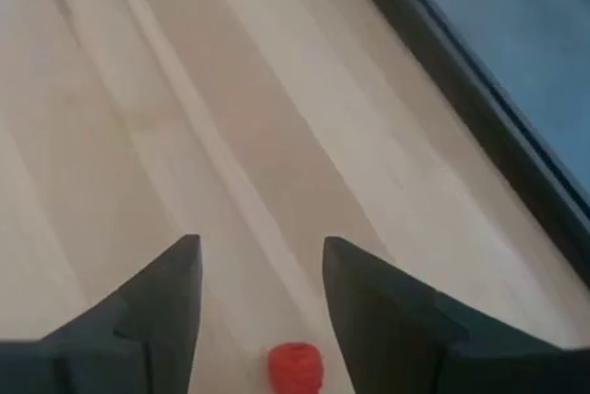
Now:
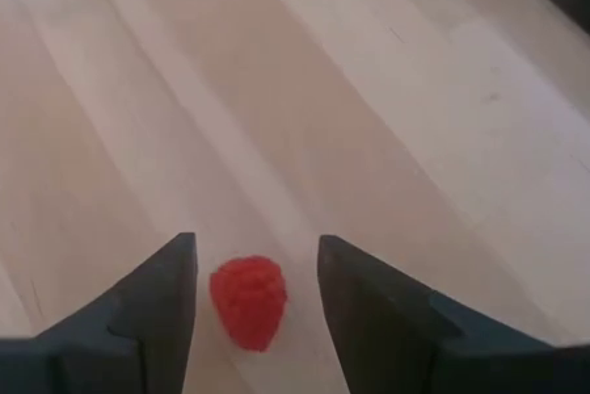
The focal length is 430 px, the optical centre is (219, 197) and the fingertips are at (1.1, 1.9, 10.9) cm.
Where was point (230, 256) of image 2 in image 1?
[279, 342]
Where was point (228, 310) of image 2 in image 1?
[278, 381]
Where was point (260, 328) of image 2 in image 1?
out of view
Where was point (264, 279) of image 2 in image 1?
[306, 359]
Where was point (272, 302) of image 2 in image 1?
[312, 376]
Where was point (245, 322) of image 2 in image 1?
[290, 390]
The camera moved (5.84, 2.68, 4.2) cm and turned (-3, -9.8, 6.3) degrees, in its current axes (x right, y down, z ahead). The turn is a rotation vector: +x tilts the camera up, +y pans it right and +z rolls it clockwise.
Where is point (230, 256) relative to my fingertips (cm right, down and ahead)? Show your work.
Match in image 1: (279, 342)
Lens distortion: small
With the camera's turn undone = (279, 342) rotated by (3, 9.8, -6.3) degrees = (370, 311)
Shift in x = 370 − 230 = 140 px
Pixels from centre = 370 − 219 = 151 px
Depth = (focal length × move right − pixels from centre × move ahead) / shift = (430 × 5.84 − 151 × 4.2) / 140 = (2511.2 − 634.2) / 140 = 1877 / 140 = 13.4 cm
Right of the camera = (x − centre x) × depth / focal length = (230 − 219) × 13.4 / 430 = 0.3 cm
Down from the camera = (y − centre y) × depth / focal length = (256 − 197) × 13.4 / 430 = 1.8 cm
Offset = (right, down, depth) − fingertips = (0.3, 1.8, 13.4) − (1.1, 1.9, 10.9) = (-0.8, -0.1, 2.5) cm
Between the fingers? no
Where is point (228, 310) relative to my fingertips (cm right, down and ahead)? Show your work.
Match in image 1: (278, 381)
Lens distortion: small
With the camera's turn undone = (278, 381) rotated by (3, 9.8, -6.3) degrees = (373, 350)
Shift in x = 373 − 228 = 145 px
Pixels from centre = 373 − 219 = 154 px
Depth = (focal length × move right − pixels from centre × move ahead) / shift = (430 × 5.84 − 154 × 4.2) / 145 = (2511.2 − 646.8) / 145 = 1864.4 / 145 = 12.9 cm
Right of the camera = (x − centre x) × depth / focal length = (228 − 219) × 12.9 / 430 = 0.3 cm
Down from the camera = (y − centre y) × depth / focal length = (310 − 197) × 12.9 / 430 = 3.4 cm
Offset = (right, down, depth) − fingertips = (0.3, 3.4, 12.9) − (1.1, 1.9, 10.9) = (-0.8, 1.5, 2.0) cm
Between the fingers? no
